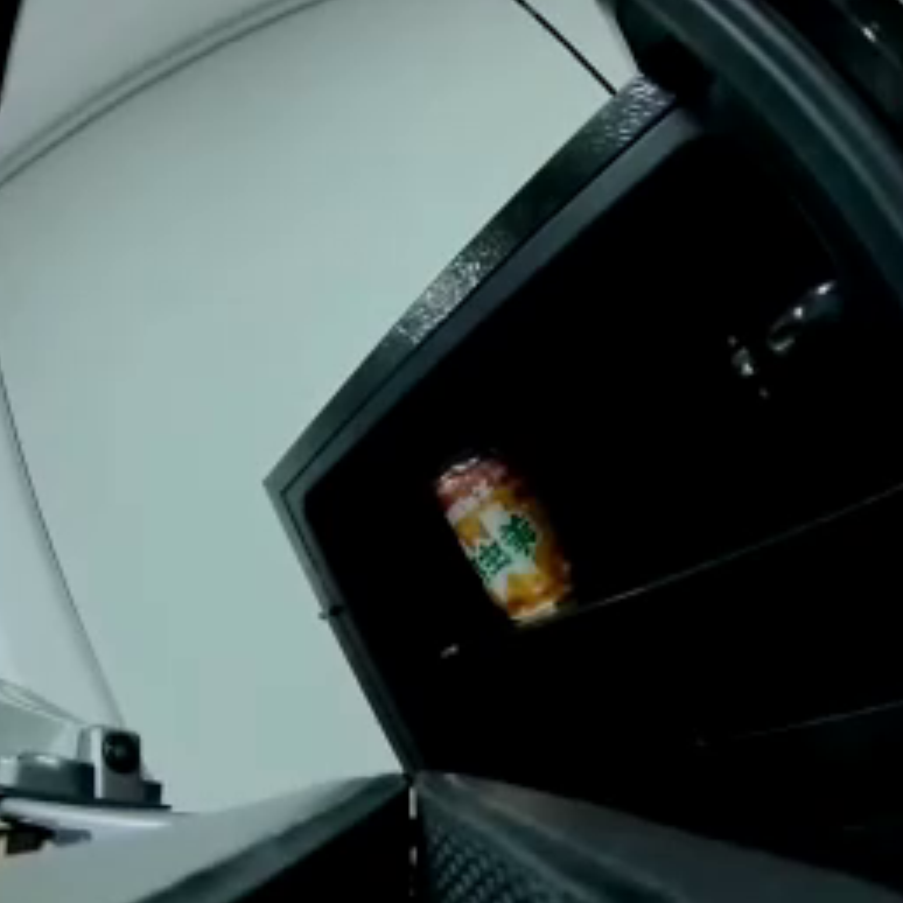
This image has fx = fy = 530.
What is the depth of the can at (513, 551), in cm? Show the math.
Physical size: about 10.9 cm
Edges: (468, 460), (546, 616)
Size in the image = sqrt((546 - 468)^2 + (616 - 460)^2) = 174 px
Distance from the camera = focal length * physical size / size in the image = 530 * 10.9 / 174 = 33.2 cm
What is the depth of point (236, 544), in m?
1.005
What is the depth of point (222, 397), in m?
1.035
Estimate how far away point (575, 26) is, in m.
1.074
